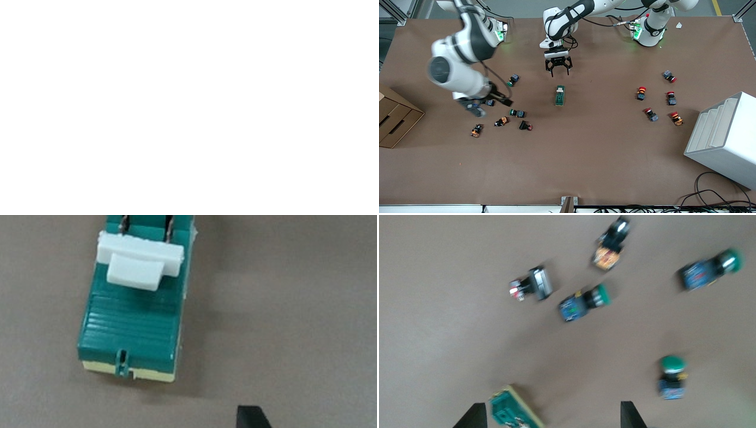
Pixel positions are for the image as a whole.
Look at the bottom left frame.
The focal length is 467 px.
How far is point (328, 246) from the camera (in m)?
0.259
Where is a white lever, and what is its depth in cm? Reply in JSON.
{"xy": [137, 263], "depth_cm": 20.4}
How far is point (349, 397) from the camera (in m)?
0.214
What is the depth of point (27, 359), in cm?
23.3
